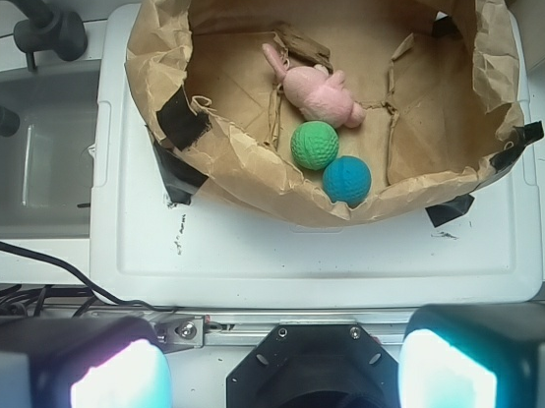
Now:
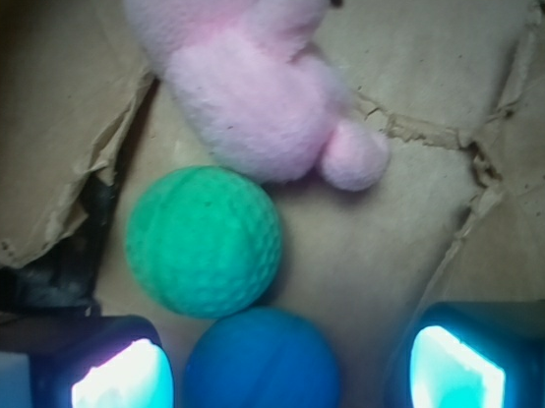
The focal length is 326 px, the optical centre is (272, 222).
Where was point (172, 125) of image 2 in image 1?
[289, 122]
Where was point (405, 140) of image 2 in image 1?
[366, 108]
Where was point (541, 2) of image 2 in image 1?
[392, 59]
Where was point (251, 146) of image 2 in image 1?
[335, 113]
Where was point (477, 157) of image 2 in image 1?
[388, 106]
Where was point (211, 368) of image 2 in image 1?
[343, 175]
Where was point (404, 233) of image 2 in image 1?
[376, 136]
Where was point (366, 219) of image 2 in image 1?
[363, 135]
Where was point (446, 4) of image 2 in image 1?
[364, 65]
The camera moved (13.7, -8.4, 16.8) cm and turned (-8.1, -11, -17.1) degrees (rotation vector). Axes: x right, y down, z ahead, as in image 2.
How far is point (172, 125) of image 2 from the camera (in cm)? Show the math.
Match in image 1: (289, 122)
Lens distortion: small
Without the rotation = (289, 122) rotated by (8.1, 11, 17.1) degrees = (394, 85)
Parallax in x = 394 - 172 = 222 px
Pixels from centre = 394 - 272 = 122 px
Depth = (focal length * move right - pixels from centre * move ahead) / parallax = (326 * 13.7 - 122 * 16.8) / 222 = (4466.2 - 2049.6) / 222 = 2416.6 / 222 = 10.9 cm
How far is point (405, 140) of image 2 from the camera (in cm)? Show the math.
Match in image 1: (366, 108)
Lens distortion: small
Without the rotation = (366, 108) rotated by (8.1, 11, 17.1) degrees = (489, 89)
Parallax in x = 489 - 405 = 84 px
Pixels from centre = 489 - 272 = 217 px
Depth = (focal length * move right - pixels from centre * move ahead) / parallax = (326 * 13.7 - 217 * 16.8) / 84 = (4466.2 - 3645.6) / 84 = 820.6 / 84 = 9.8 cm
